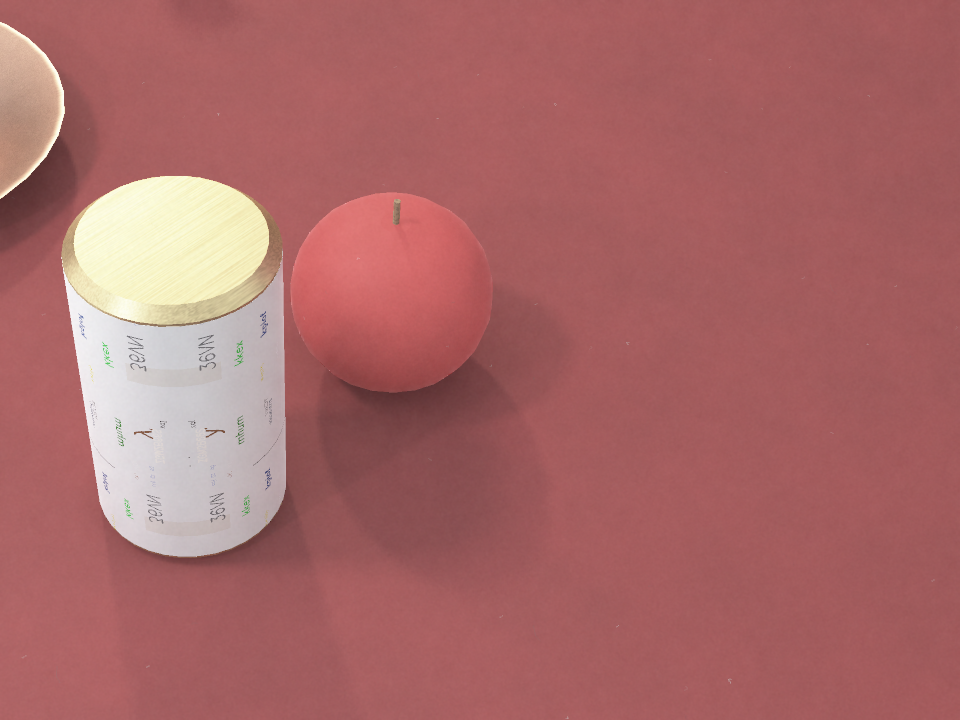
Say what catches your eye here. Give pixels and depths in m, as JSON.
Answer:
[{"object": "can", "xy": [181, 361], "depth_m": 0.453}]

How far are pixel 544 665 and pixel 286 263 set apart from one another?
8.44 inches

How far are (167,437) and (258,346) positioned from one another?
4.2 cm

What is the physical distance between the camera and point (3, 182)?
62.5 centimetres

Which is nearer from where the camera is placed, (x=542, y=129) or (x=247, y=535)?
(x=247, y=535)

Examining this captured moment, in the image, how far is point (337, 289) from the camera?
21.39 inches

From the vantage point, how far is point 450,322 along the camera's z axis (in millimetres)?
549

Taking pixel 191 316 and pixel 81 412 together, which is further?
pixel 81 412

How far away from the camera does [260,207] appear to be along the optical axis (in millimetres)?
476

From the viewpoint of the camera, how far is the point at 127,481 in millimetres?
499

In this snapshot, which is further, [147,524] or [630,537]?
[630,537]

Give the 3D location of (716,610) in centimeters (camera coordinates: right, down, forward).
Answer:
(8.2, 8.7, 53.2)

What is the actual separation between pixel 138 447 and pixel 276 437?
0.05 m

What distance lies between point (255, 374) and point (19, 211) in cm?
21.9

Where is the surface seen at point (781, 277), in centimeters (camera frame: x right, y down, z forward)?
(12.9, -3.5, 65.3)

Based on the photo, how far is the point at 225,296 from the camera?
44.6 cm

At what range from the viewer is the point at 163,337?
0.45 m

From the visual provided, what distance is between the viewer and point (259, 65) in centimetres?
72.6
